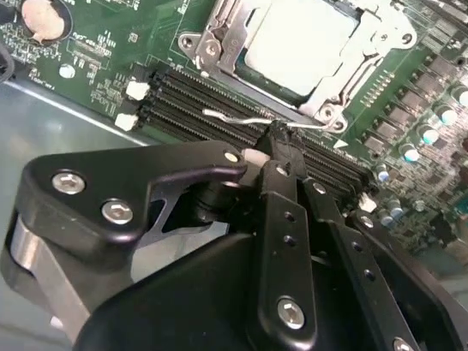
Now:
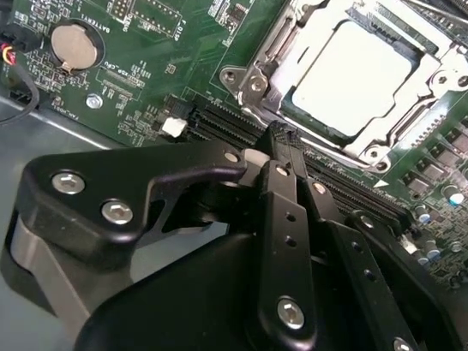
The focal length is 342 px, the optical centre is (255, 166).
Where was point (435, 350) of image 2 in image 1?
on the gripper
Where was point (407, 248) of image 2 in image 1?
[366, 204]
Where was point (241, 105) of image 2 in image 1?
[199, 69]
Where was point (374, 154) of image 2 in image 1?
[328, 113]
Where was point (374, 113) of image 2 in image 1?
[324, 72]
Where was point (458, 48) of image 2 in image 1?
[397, 6]
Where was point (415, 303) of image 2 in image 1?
on the gripper
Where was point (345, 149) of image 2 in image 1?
[300, 109]
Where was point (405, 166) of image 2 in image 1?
[361, 126]
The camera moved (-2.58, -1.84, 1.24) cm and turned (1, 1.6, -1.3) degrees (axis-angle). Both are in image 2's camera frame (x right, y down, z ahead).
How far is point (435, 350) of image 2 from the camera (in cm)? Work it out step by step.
In image 1: it moves with the camera, so can't triangulate
Depth by eye ≈ 8.2 cm
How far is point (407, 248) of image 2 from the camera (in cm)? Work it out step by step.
In image 1: (366, 204)
Lens distortion: small
Without the rotation = (366, 204) rotated by (-1, -1.6, 1.3) degrees = (355, 212)
Parallax in x = 355 - 407 = -52 px
Pixels from centre = 355 - 255 = 100 px
Depth = (focal length × move right - pixels from centre × move ahead) / parallax = (342 × (-2.58) - 100 × 1.24) / (-52) = (-882.36 - 124) / (-52) = -1006.36 / (-52) = 19.4 cm
